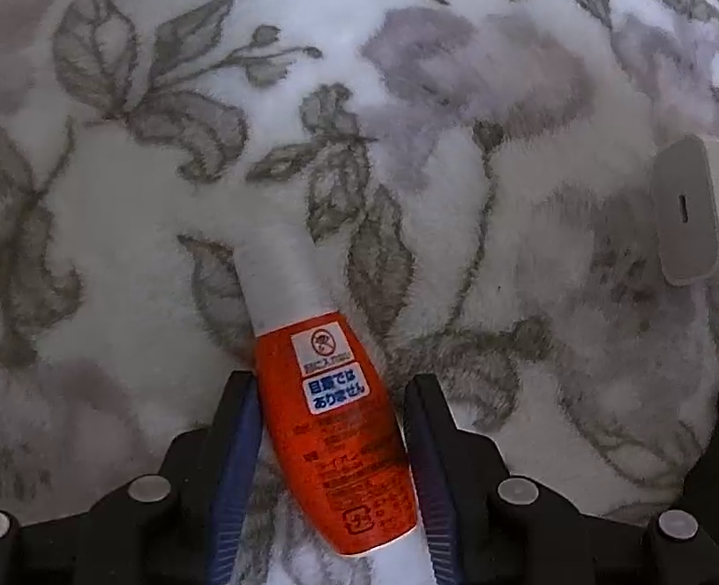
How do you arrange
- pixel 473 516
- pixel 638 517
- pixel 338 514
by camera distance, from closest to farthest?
1. pixel 473 516
2. pixel 338 514
3. pixel 638 517

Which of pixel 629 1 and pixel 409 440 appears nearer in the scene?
pixel 409 440

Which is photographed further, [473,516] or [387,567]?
[387,567]

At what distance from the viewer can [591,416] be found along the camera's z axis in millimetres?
137

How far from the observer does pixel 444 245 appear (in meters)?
0.137

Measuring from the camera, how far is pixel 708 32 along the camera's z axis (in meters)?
0.158

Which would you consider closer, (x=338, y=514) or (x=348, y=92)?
(x=338, y=514)

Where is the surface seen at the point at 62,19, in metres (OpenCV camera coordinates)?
(-0.088, -0.080, 0.128)

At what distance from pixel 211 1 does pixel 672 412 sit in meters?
0.183

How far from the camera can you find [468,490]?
82 mm

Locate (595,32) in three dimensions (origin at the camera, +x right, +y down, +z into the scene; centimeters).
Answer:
(8.0, -8.4, 15.3)

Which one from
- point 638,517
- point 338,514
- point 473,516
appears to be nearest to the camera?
point 473,516

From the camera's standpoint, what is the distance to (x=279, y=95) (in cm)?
13.5

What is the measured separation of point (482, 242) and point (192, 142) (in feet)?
0.260

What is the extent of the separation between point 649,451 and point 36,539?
15.2 centimetres

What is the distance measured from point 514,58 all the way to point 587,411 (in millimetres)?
104

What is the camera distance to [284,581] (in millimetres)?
121

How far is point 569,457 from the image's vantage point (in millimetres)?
135

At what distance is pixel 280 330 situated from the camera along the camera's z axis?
115mm

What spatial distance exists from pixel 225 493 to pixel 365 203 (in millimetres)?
80

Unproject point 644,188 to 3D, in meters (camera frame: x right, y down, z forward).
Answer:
(0.088, -0.030, 0.148)

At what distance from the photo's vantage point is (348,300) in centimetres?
13.2

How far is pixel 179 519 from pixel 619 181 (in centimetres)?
14.4
